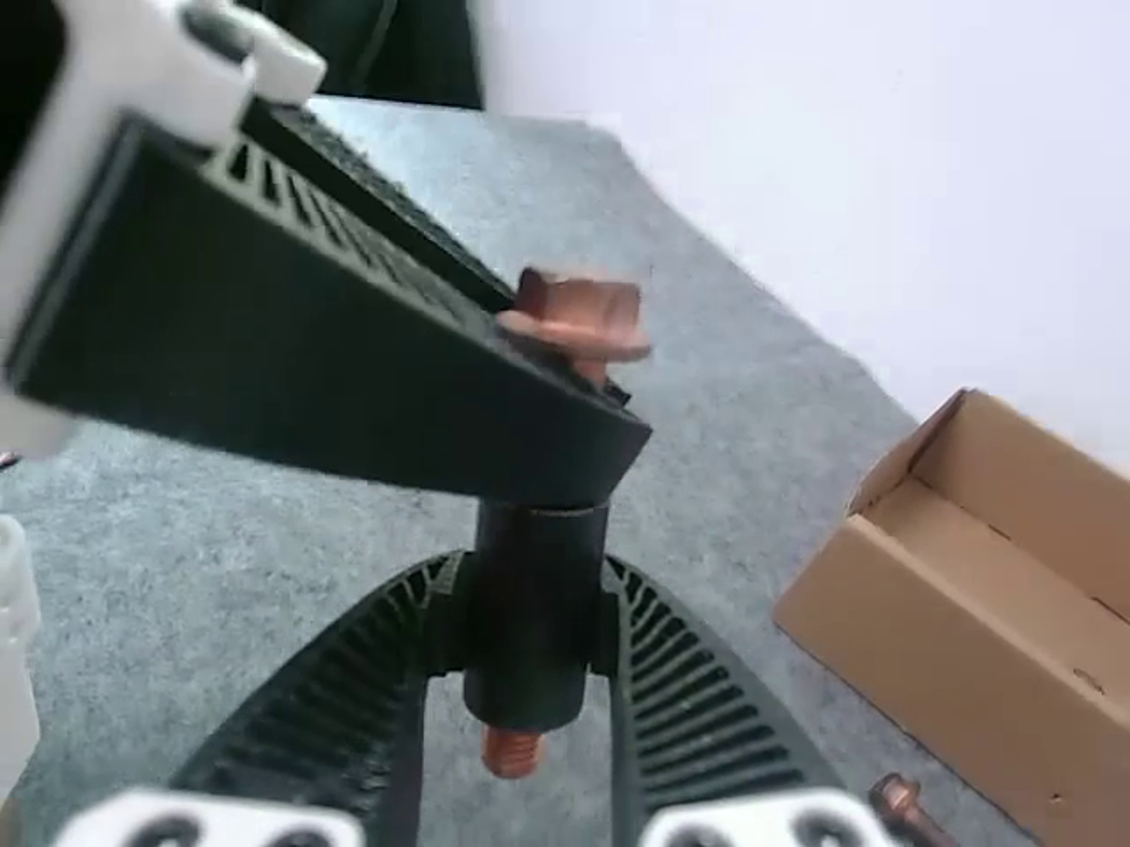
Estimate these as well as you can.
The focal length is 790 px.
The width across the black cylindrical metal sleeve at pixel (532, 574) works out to 0.8 inches.
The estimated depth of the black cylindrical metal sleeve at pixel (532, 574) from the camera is 4.6 inches.
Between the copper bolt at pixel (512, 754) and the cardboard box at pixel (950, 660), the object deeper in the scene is the cardboard box.
